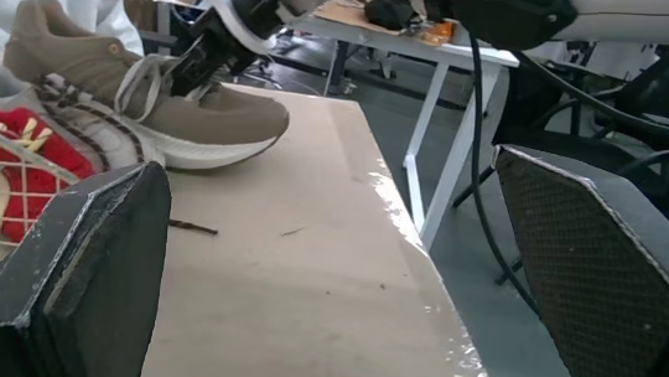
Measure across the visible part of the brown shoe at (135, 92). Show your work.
True size ~ 21.8 cm
Edge pixels: (12, 36), (262, 151)
Apparent size = sqrt((262 - 12)**2 + (151 - 36)**2) = 275 px
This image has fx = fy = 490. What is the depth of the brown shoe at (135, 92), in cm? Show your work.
Depth = focal length * true size / apparent size = 490 * 21.8 / 275 = 38.8 cm
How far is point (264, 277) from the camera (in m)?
0.312
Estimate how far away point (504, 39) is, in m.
0.296
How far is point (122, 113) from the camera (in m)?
0.377
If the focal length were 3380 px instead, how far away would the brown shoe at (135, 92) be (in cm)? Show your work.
Depth = focal length * true size / apparent size = 3380 * 21.8 / 275 = 267.9 cm
